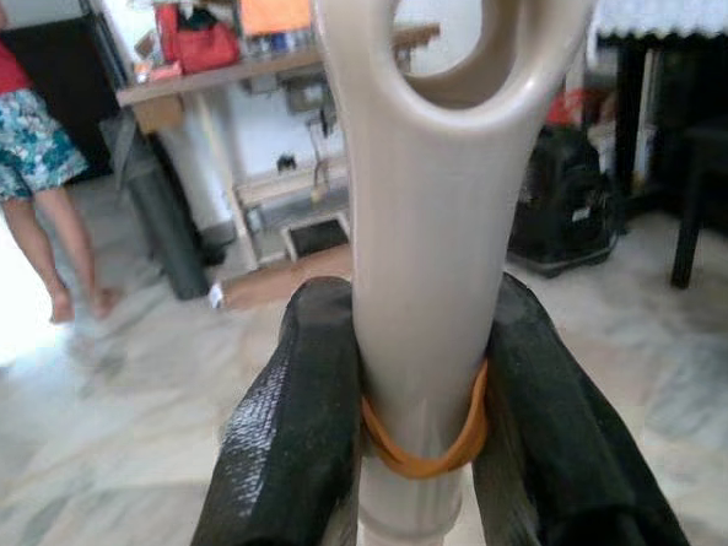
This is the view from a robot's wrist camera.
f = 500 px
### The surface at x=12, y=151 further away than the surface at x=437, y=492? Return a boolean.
True

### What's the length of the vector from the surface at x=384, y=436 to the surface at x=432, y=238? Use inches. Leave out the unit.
1.3

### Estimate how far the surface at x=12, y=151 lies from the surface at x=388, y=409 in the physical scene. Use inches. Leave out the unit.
70.2

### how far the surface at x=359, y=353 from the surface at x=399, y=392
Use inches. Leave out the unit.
0.3

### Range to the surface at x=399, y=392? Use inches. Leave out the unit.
2.9

